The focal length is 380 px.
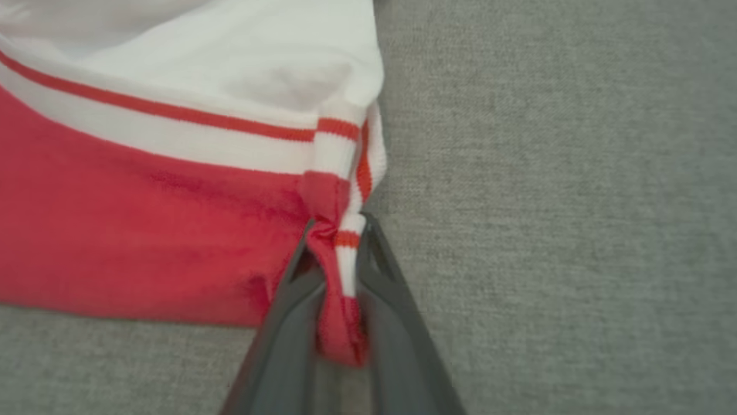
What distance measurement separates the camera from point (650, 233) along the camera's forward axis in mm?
105

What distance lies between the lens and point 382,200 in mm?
106

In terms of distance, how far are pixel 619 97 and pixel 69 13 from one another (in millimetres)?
188

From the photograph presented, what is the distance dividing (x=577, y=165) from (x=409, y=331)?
0.249ft

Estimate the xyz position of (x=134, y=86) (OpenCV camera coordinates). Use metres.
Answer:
(-0.074, -0.039, 0.112)

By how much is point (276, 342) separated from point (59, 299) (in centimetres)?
6.7

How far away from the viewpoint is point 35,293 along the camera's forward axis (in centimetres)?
8.9

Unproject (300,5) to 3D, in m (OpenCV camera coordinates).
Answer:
(-0.023, -0.070, 0.126)

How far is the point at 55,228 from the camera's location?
0.10 metres

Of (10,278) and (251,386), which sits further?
(10,278)

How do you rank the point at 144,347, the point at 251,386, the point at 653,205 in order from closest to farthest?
the point at 251,386 < the point at 144,347 < the point at 653,205

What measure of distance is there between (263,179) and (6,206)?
76 millimetres

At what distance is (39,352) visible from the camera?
8.5 centimetres

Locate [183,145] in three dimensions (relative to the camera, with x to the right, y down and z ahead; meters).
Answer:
(-0.055, -0.018, 0.106)

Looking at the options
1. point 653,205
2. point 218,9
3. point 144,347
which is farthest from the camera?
point 218,9

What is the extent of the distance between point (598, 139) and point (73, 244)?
5.97 inches

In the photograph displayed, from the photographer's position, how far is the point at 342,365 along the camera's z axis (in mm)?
87

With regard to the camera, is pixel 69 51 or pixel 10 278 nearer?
pixel 10 278

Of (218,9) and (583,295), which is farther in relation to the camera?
(218,9)

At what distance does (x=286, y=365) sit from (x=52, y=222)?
0.275 feet

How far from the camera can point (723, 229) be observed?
0.11 meters

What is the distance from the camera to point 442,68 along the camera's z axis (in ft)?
0.42

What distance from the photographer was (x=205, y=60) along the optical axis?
11.7cm
